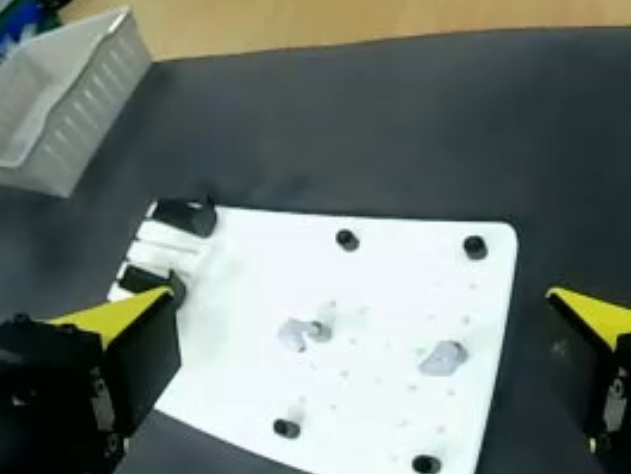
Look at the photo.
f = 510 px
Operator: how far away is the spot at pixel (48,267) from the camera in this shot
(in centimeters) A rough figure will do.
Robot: approximately 47 cm
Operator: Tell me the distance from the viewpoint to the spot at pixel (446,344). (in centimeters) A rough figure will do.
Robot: approximately 25 cm
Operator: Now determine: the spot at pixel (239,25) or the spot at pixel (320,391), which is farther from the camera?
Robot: the spot at pixel (239,25)
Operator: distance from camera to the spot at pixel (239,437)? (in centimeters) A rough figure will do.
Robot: approximately 29 cm
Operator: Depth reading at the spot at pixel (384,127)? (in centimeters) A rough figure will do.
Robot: approximately 36 cm
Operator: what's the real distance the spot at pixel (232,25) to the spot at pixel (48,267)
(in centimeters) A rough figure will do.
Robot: approximately 193 cm
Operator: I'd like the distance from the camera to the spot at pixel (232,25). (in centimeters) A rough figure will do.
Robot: approximately 213 cm
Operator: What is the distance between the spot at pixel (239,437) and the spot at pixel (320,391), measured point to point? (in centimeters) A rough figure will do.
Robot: approximately 6 cm
